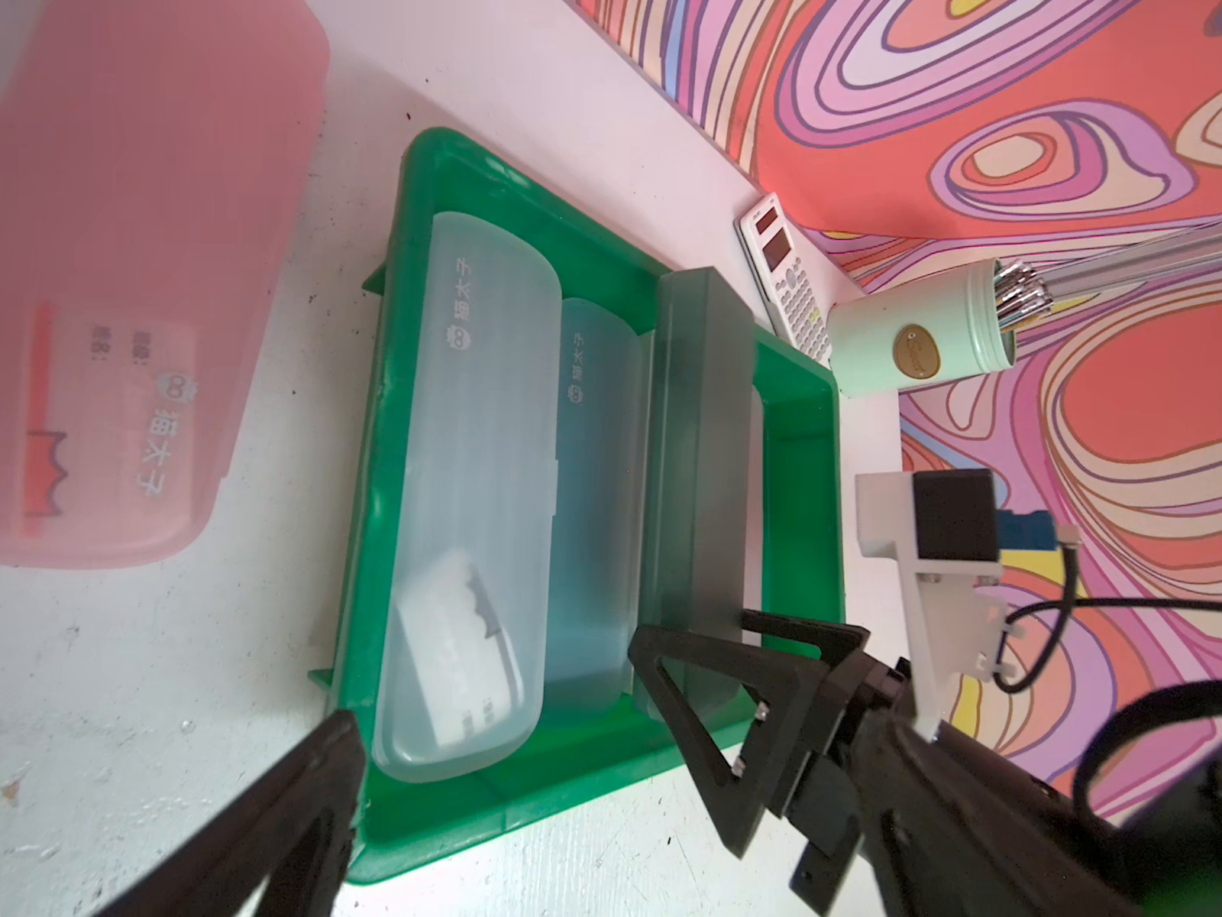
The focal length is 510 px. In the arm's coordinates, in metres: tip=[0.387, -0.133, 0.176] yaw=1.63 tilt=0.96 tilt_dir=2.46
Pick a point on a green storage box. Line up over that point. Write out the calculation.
Green storage box: at (418, 823)
Where the gripper would land: (388, 659)
Gap right in the image ≈ 0.015 m
Gap up in the image ≈ -0.052 m
Image right, in the arm's axes = (cos(yaw), sin(yaw)) = (cos(1.63), sin(1.63)) = (-0.059, 0.998)
Image up, in the arm's axes = (-sin(yaw), cos(yaw)) = (-0.998, -0.059)
Move = gap right * image right + gap up * image up = 0.015 * (-0.059, 0.998) + (-0.052) * (-0.998, -0.059) = (0.051, 0.018) m
Goal = tip + move = (0.387, -0.133) + (0.051, 0.018) = (0.438, -0.115) m
Length of the move = sqrt(0.051^2 + 0.018^2) = 0.054 m
Lined up to begin with (within 0.02 m)? 0.054 >= 0.02, so no
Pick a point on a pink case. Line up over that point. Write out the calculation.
Pink case: at (57, 412)
Where the gripper would land: (388, 659)
Gap right in the image ≈ -0.086 m
Gap up in the image ≈ 0.070 m
Image right, in the arm's axes = (cos(yaw), sin(yaw)) = (cos(1.63), sin(1.63)) = (-0.059, 0.998)
Image up, in the arm's axes = (-sin(yaw), cos(yaw)) = (-0.998, -0.059)
Move = gap right * image right + gap up * image up = -0.086 * (-0.059, 0.998) + 0.070 * (-0.998, -0.059) = (-0.065, -0.090) m
Goal = tip + move = (0.387, -0.133) + (-0.065, -0.090) = (0.322, -0.223) m
Length of the move = sqrt((-0.065)^2 + (-0.090)^2) = 0.111 m
Lined up to begin with (within 0.02 m)? 0.111 >= 0.02, so no
